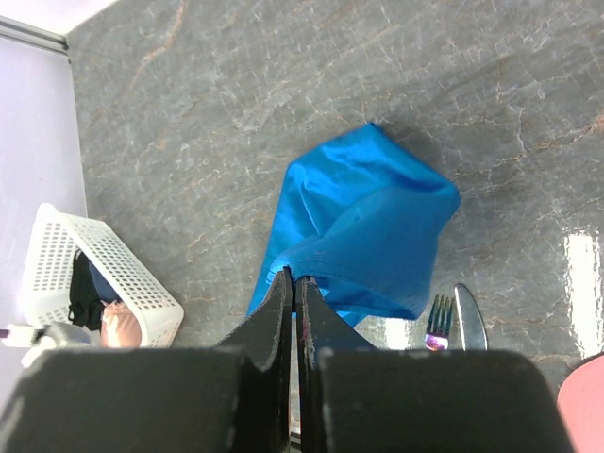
The estimated depth of pixel (246,144) from the camera is 514 millimetres.
In the depth comparison of pixel (293,287) and pixel (557,355), the closer one is pixel (293,287).
Looking through the camera, pixel (384,150) is about 375 millimetres away.
Of pixel (126,405) and pixel (470,137), the camera is closer to pixel (126,405).
